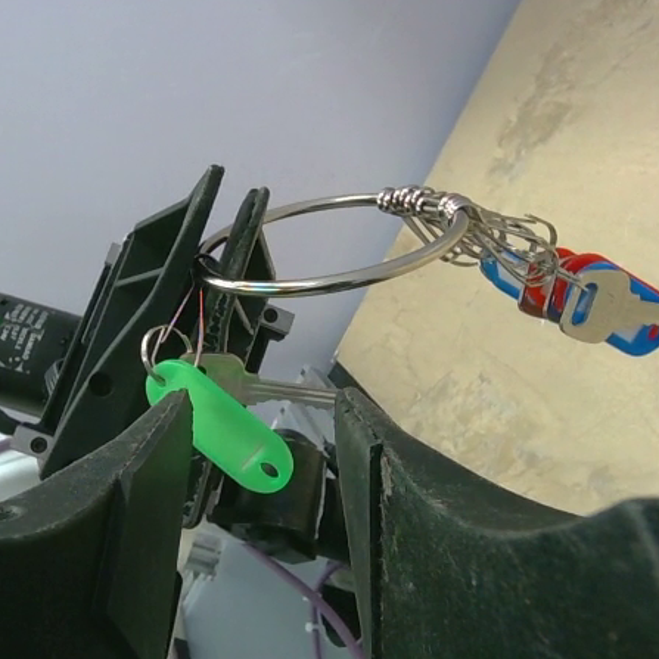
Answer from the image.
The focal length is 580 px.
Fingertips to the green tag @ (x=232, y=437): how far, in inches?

Close to 0.5 in.

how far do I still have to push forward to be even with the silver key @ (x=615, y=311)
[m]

It's 0.043 m.

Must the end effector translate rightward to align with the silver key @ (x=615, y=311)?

Yep

